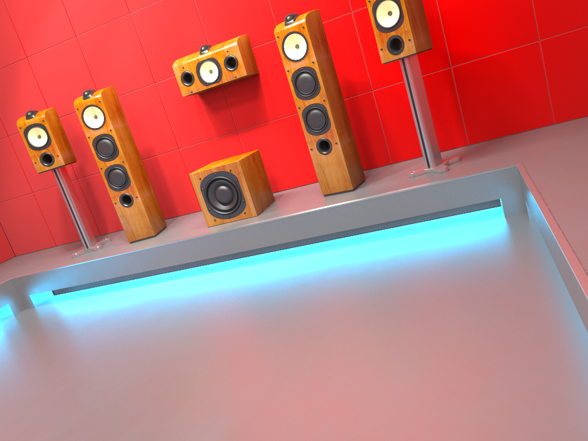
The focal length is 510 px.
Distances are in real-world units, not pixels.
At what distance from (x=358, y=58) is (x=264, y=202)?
3.62 ft

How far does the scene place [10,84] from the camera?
13.4 feet

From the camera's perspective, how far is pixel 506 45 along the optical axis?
9.85 ft

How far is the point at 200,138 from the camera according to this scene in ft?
12.3

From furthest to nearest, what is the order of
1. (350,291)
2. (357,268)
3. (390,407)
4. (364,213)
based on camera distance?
(364,213) > (357,268) > (350,291) > (390,407)

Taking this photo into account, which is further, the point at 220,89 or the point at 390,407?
the point at 220,89

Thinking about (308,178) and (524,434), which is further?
(308,178)

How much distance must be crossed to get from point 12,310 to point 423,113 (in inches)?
122

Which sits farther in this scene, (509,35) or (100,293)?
(100,293)

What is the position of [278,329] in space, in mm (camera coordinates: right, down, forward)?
(-63, 451, 2101)

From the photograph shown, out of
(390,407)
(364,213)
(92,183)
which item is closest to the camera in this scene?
(390,407)

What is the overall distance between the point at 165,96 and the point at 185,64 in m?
0.45

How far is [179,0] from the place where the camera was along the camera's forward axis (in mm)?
3469

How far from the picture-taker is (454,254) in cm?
229

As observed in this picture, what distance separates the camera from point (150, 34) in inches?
142

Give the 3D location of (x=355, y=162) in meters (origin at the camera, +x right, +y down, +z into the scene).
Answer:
(0.37, -0.35, 3.07)

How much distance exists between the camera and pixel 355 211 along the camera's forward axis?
9.05ft

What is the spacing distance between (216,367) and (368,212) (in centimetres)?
122

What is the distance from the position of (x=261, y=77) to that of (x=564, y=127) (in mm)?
1911

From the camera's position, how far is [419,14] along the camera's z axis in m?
2.68

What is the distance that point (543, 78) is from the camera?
3005mm

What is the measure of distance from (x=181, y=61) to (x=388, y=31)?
1441 millimetres

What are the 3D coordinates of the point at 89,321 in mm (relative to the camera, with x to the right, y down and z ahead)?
(-1200, 591, 2984)
